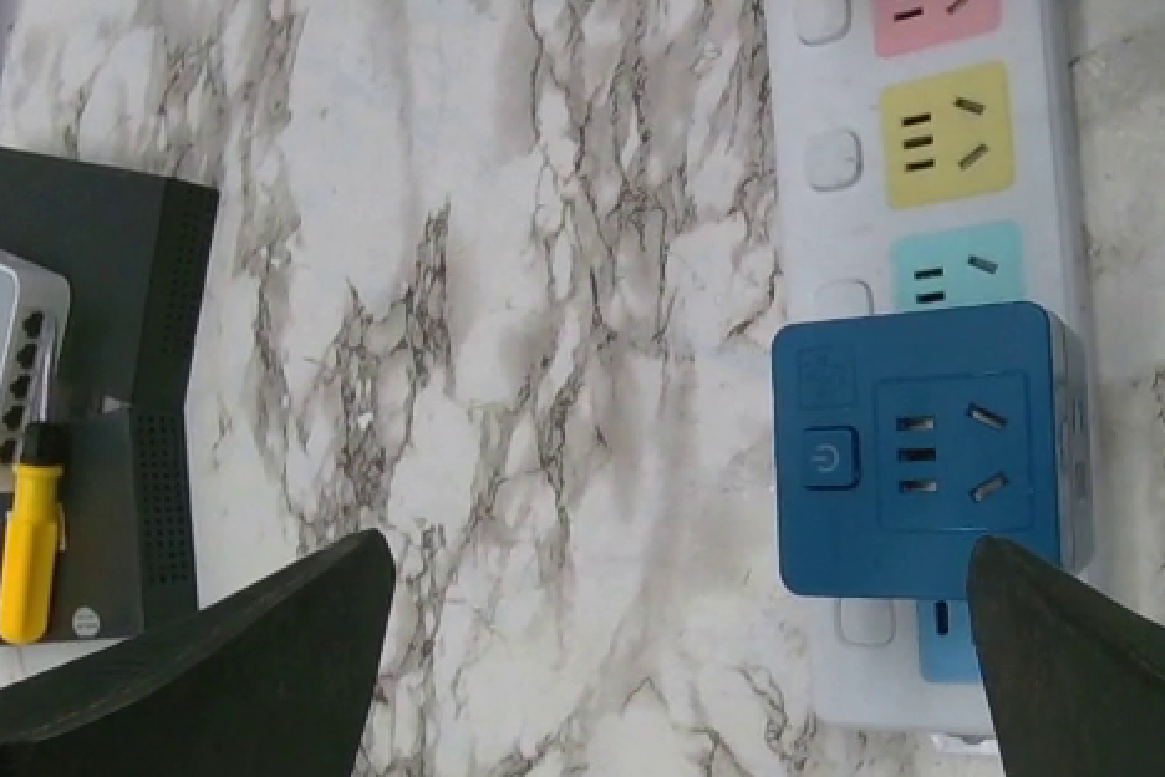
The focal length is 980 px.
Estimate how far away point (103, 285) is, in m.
0.429
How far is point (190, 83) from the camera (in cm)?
44.3
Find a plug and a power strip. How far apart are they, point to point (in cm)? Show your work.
Plug: pixel (932, 429), depth ~ 19.7 cm
Power strip: pixel (860, 31), depth ~ 26.8 cm
Gap across the image ~ 11.0 cm
Depth gap = 26.8 - 19.7 = 7.1 cm
Straight-line distance = sqrt(gap across the image**2 + depth gap**2) = sqrt(11.0**2 + 7.1**2) = 13.1 cm
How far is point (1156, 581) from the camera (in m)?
0.260
